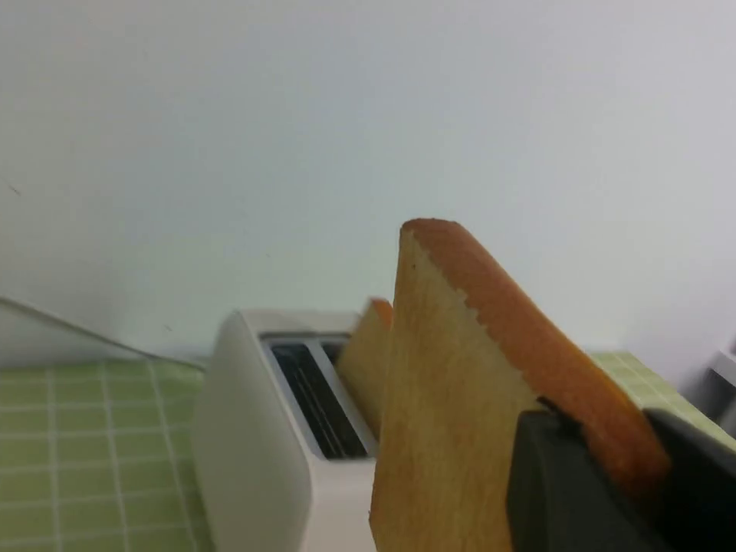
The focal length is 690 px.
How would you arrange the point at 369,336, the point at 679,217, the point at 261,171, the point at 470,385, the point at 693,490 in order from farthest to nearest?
the point at 679,217
the point at 261,171
the point at 369,336
the point at 470,385
the point at 693,490

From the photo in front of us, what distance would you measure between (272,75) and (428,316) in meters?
0.500

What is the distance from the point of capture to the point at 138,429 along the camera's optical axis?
2.003ft

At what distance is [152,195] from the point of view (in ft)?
2.104

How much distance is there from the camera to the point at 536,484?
0.329ft

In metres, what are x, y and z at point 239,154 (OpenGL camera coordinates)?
(-0.122, 0.116, -0.655)

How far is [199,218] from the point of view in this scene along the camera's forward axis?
0.673 m

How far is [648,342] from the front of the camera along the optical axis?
1.062 metres

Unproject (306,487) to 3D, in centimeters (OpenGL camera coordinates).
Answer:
(-3.5, -12.1, -39.2)

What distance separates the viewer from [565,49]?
29.22 inches

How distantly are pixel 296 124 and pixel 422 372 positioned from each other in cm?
51.9

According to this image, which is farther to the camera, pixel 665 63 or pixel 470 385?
pixel 665 63

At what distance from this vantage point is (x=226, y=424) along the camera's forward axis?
49.5cm

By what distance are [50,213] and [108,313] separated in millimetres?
122

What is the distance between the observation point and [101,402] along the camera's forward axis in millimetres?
629

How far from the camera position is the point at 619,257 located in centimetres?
94.6

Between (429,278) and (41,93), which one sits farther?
(41,93)

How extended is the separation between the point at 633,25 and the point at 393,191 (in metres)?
0.308

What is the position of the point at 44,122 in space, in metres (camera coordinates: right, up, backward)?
(-0.271, 0.129, -0.569)

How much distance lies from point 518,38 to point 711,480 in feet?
2.233

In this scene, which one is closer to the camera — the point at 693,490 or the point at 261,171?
the point at 693,490

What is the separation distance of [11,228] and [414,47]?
1.337 feet

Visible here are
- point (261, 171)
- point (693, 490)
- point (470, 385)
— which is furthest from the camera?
point (261, 171)
